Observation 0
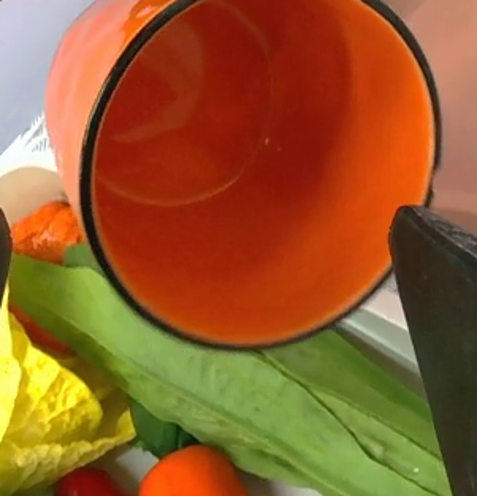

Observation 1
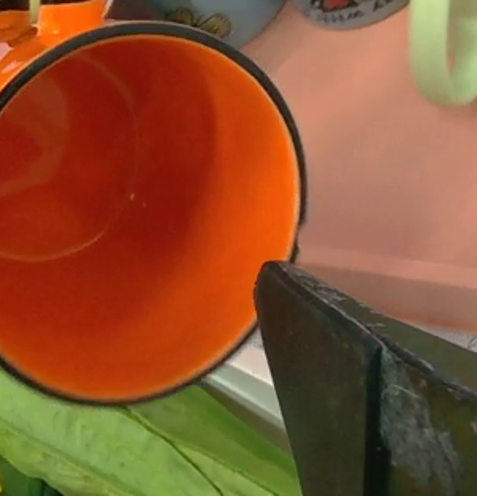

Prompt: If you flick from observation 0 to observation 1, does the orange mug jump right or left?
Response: left

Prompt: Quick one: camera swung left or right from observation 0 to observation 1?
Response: right

